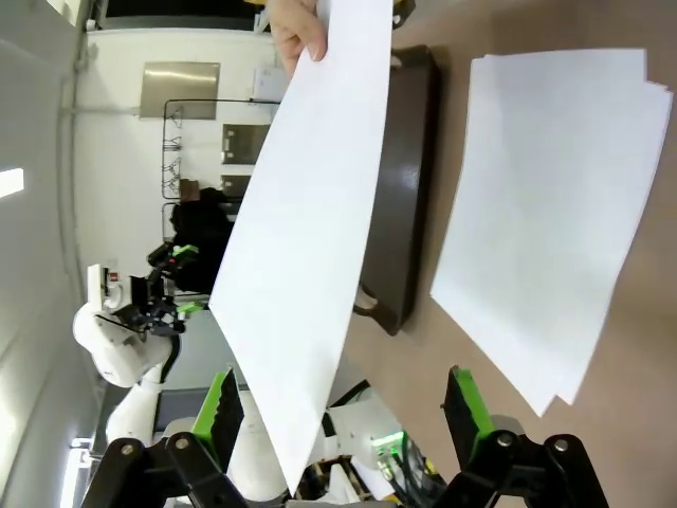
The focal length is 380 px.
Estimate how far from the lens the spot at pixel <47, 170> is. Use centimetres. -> around 278.7 cm
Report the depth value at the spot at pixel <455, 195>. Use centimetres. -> around 42.2 cm
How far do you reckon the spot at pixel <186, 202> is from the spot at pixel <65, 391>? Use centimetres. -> around 241.4 cm
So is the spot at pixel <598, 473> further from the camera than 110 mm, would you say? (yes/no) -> yes
